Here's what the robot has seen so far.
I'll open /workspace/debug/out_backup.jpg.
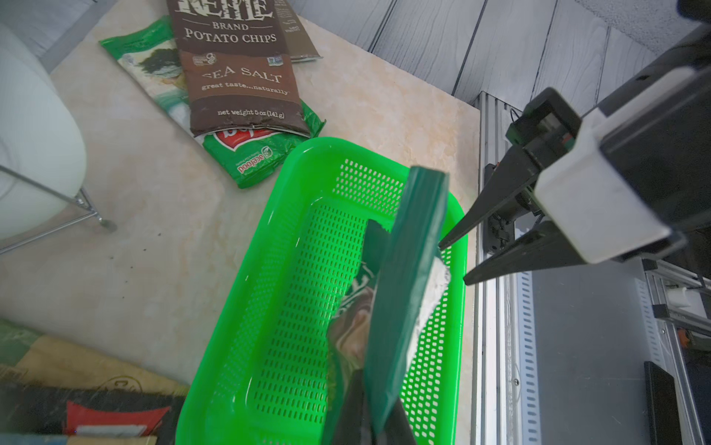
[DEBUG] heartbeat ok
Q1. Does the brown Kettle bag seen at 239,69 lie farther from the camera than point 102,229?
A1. yes

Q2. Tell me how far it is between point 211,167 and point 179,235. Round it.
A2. around 10 centimetres

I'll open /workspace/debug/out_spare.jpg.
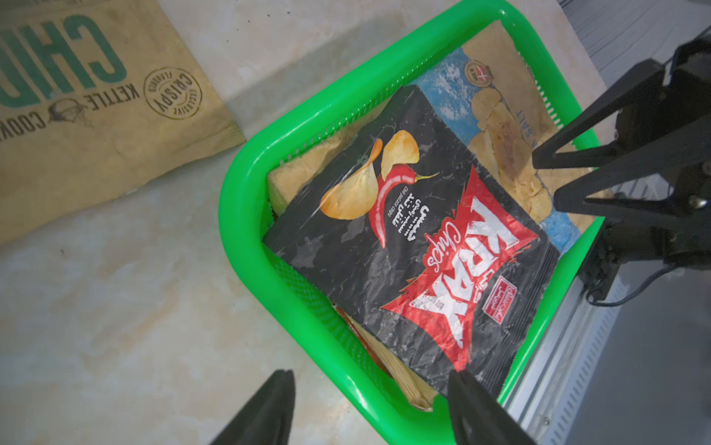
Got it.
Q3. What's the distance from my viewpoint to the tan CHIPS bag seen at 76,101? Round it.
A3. around 19 centimetres

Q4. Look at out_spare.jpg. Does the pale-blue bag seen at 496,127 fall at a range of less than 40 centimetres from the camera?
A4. yes

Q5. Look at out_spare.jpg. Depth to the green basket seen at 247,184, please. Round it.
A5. around 16 centimetres

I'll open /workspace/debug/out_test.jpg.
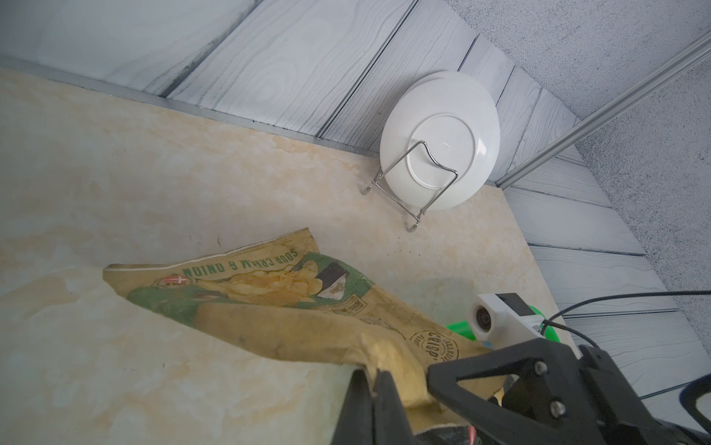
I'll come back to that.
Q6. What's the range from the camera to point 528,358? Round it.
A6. around 14 centimetres

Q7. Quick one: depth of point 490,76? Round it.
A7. around 46 centimetres

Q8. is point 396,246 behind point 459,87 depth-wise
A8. yes

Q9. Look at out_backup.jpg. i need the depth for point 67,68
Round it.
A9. around 34 centimetres

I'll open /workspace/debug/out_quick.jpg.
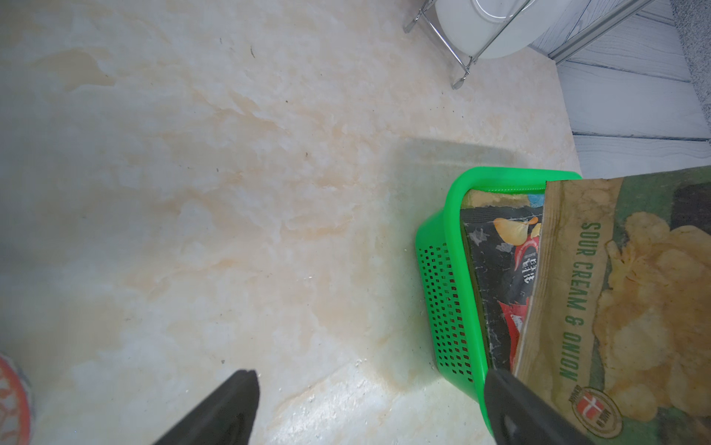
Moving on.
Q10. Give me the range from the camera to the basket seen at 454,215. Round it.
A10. around 23 centimetres

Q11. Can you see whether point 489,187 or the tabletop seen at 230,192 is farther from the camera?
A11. point 489,187

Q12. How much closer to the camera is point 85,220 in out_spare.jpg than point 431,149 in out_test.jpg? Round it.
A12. 18 centimetres

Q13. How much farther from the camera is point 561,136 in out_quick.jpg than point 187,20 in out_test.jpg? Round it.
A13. 35 centimetres

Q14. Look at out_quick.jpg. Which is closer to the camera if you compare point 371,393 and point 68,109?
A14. point 68,109

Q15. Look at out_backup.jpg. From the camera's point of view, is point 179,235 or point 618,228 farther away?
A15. point 179,235

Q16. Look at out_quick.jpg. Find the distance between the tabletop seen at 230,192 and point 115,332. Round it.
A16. around 12 centimetres

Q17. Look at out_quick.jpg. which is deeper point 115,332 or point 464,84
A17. point 464,84

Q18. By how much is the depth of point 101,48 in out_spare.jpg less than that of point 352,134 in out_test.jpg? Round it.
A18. 29 centimetres

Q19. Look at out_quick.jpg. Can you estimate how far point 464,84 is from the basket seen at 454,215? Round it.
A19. around 32 centimetres

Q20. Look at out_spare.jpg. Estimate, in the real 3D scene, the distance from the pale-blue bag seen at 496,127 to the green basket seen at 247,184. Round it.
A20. around 21 centimetres

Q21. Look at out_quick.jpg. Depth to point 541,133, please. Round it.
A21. around 57 centimetres

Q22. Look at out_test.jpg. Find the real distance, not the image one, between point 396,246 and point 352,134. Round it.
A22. around 22 centimetres

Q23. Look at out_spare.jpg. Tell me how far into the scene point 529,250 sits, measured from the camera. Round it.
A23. around 21 centimetres

